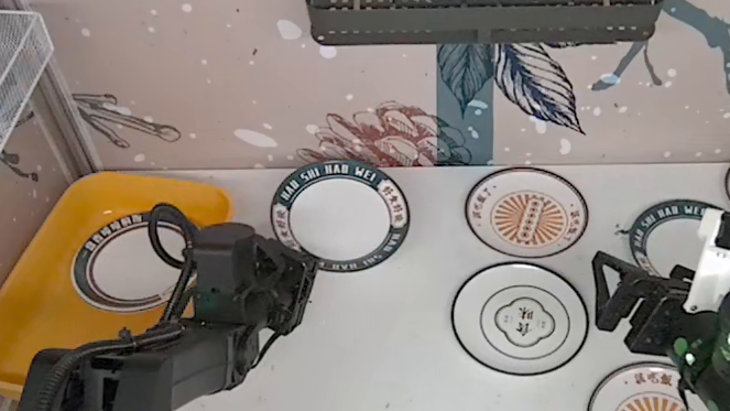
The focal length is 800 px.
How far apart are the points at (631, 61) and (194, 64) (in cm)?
61.6
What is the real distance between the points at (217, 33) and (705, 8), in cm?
65.9
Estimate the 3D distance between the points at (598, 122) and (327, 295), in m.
0.485
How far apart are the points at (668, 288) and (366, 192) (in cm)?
49.7
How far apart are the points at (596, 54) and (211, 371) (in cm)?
70.8
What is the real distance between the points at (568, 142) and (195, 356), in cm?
74.3
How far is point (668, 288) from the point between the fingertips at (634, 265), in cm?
10.5
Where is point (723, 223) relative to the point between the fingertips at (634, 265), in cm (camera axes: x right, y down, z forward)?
4.7, -3.8, -10.9
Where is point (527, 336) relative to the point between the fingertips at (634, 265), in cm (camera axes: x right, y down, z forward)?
-7.4, 9.9, 25.3
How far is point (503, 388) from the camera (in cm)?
99.0
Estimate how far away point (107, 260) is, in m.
1.115
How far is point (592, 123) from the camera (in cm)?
121.0
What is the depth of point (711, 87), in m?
1.165
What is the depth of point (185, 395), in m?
0.649
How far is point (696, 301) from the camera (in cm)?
68.4
